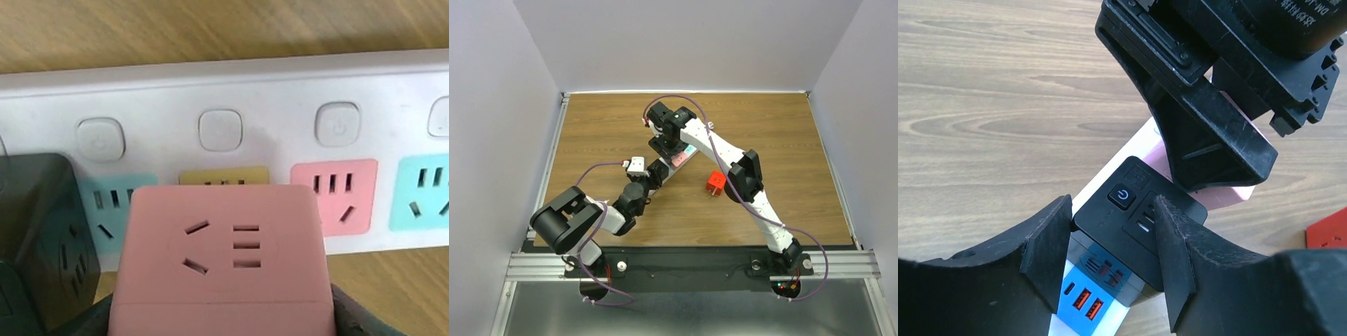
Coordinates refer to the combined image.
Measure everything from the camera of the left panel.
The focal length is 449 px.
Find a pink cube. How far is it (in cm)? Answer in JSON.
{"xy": [223, 290], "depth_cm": 11.9}
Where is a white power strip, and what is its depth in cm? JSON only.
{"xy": [273, 91], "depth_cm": 15.2}
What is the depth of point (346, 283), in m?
0.242
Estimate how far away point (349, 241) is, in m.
0.188
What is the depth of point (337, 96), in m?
0.153
